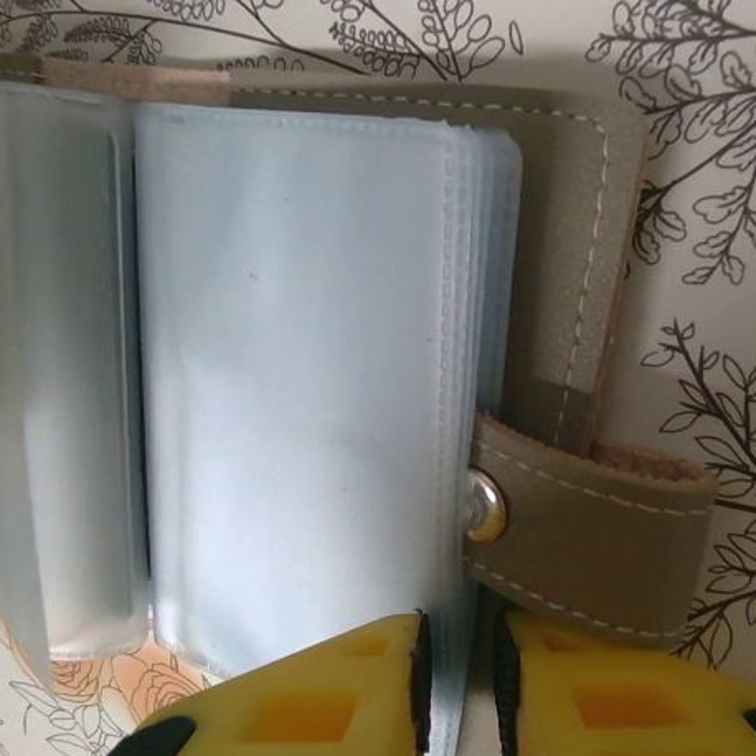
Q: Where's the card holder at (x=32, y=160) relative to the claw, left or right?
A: Left
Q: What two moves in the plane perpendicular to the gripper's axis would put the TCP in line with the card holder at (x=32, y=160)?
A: 69 millimetres to the left, then 63 millimetres up
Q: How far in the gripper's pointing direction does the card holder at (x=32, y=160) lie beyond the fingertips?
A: 40 millimetres
